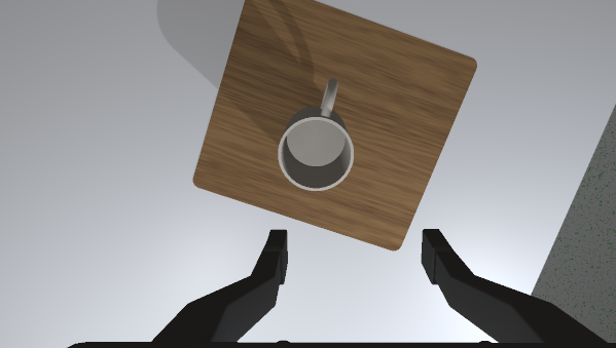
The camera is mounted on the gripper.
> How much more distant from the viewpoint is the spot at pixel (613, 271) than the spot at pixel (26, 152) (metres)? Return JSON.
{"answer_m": 1.041}
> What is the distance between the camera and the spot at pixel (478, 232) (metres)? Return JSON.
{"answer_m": 0.562}
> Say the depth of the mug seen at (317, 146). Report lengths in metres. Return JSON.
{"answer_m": 0.532}
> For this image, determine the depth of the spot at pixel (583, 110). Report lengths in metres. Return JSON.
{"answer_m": 0.520}
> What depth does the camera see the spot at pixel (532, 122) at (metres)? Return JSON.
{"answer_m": 0.525}
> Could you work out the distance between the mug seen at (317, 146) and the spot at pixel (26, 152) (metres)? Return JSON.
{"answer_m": 0.349}
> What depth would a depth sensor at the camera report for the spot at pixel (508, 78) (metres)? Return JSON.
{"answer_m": 0.512}
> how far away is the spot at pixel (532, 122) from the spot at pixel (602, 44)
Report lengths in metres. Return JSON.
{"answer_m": 0.112}
